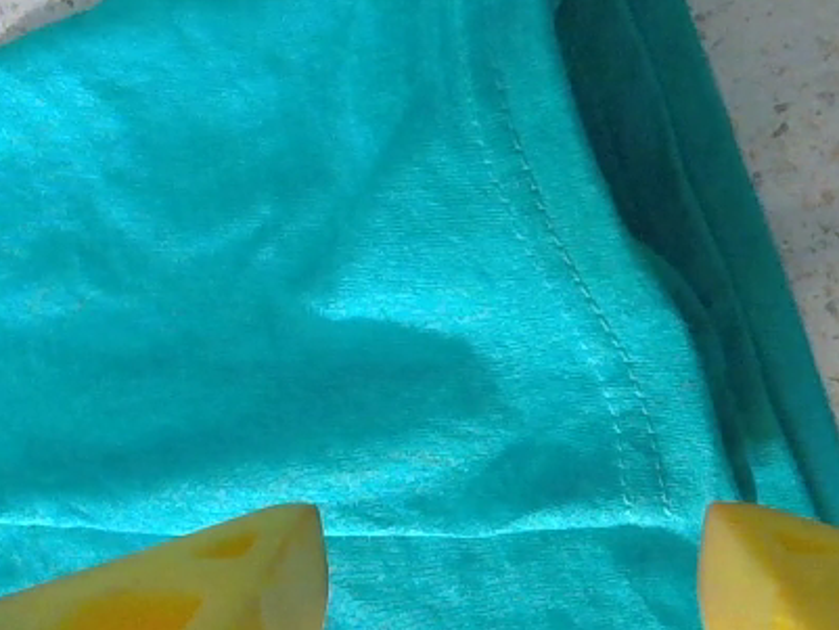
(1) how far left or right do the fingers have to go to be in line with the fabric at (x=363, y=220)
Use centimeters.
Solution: left: 2.5
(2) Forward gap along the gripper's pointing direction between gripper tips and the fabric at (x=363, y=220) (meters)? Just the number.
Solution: 0.062
